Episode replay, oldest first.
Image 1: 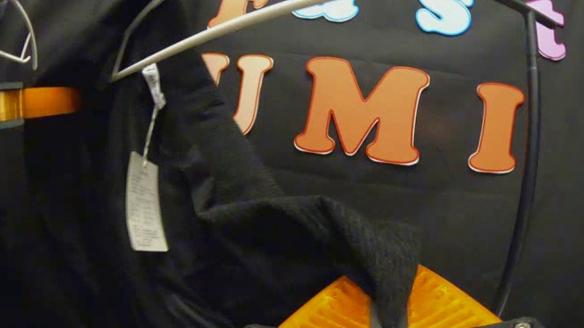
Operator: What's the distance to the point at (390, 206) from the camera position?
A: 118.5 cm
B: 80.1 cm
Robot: B: 80.1 cm
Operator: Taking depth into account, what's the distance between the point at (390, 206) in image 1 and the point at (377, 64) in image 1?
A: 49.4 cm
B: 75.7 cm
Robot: A: 49.4 cm
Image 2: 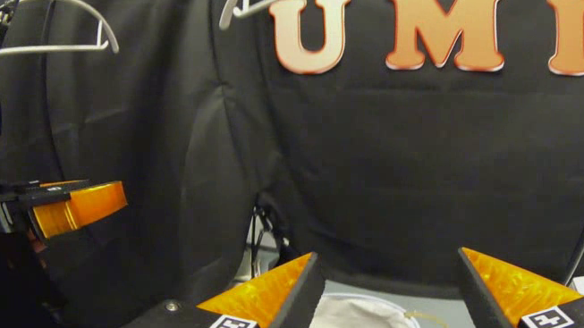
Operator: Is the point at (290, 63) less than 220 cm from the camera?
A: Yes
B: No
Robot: A: Yes
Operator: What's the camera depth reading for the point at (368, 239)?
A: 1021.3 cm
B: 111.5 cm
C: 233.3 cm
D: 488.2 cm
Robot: B: 111.5 cm
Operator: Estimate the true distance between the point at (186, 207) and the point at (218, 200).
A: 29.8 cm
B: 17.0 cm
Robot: B: 17.0 cm
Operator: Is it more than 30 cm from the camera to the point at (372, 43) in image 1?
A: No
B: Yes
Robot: B: Yes
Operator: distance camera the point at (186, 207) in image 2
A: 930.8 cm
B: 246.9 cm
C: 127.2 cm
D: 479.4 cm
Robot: C: 127.2 cm
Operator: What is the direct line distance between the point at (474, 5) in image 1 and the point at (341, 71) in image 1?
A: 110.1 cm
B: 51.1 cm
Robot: B: 51.1 cm
